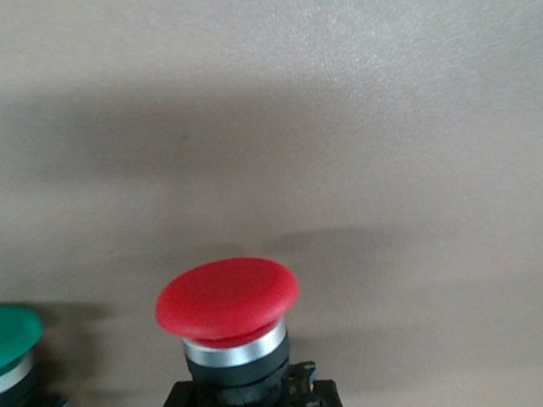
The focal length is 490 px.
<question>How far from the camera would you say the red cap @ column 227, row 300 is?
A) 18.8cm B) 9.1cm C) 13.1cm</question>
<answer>C)</answer>
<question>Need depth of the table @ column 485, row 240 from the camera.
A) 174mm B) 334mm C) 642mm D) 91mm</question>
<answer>A)</answer>
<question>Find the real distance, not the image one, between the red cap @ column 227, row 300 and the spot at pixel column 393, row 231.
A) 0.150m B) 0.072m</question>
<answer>B)</answer>
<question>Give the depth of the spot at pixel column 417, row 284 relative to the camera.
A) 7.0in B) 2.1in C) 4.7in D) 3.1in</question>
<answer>A)</answer>
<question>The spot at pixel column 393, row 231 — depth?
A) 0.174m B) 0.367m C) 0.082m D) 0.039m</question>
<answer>A)</answer>
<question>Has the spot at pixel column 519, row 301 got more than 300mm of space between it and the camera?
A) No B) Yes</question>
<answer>A)</answer>
